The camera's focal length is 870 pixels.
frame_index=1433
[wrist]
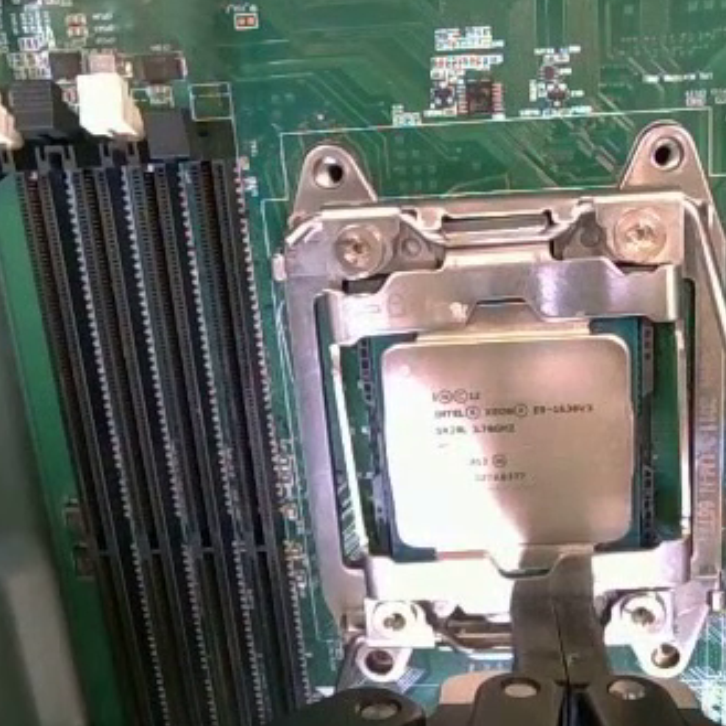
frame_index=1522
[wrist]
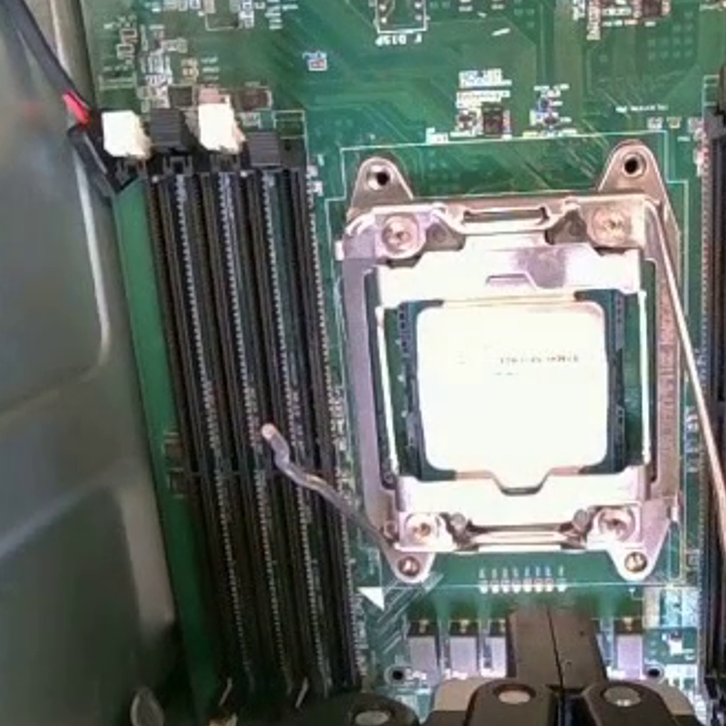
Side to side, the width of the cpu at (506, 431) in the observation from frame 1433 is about 4.4 centimeters.
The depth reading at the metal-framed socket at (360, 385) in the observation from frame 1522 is 20.6 centimeters.
